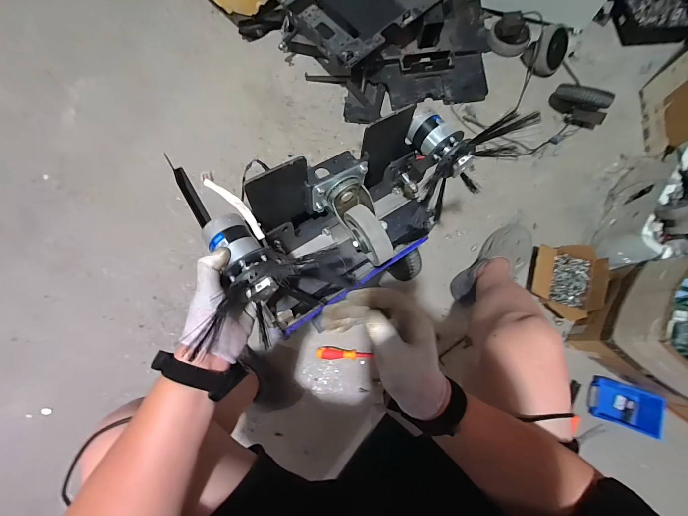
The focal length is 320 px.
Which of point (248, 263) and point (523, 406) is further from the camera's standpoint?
point (523, 406)

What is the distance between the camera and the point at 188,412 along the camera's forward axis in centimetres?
34.8

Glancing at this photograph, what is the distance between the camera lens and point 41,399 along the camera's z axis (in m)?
0.889

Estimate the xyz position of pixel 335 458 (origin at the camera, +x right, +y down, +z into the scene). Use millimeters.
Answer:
(-24, 526, 837)

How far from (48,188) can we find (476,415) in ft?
4.467

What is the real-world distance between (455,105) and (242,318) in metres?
1.074

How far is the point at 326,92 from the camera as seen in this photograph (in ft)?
3.710

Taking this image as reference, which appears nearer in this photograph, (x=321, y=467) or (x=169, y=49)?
(x=321, y=467)

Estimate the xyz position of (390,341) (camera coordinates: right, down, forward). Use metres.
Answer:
(0.044, 0.080, 0.303)

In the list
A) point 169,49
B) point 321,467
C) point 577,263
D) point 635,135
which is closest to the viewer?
point 321,467

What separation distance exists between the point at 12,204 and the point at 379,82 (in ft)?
4.216

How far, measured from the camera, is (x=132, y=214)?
1.006 meters

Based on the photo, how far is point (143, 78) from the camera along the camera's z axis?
44.72 inches

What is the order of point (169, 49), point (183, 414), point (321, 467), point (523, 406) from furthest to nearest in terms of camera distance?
point (169, 49)
point (321, 467)
point (523, 406)
point (183, 414)

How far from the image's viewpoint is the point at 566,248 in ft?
3.080

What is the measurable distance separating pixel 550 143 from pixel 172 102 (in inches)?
50.94

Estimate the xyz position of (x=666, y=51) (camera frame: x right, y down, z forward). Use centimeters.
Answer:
(107.1, -68.4, 106.1)

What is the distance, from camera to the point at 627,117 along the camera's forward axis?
1086 millimetres

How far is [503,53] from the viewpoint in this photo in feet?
3.790

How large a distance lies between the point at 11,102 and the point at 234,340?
1520 millimetres

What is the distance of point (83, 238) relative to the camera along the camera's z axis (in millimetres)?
989

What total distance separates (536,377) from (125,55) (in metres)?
1.585

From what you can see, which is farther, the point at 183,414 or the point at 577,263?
the point at 577,263
